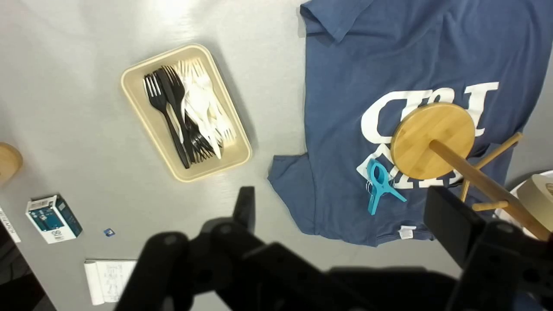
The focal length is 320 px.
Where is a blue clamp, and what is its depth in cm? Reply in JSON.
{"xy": [379, 186], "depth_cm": 66.8}
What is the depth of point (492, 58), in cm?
58.4
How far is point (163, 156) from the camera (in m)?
0.572
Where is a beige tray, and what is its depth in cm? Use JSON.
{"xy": [236, 151], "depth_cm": 60.2}
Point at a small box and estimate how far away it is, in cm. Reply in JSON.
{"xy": [53, 220], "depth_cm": 64.2}
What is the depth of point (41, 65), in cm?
53.6
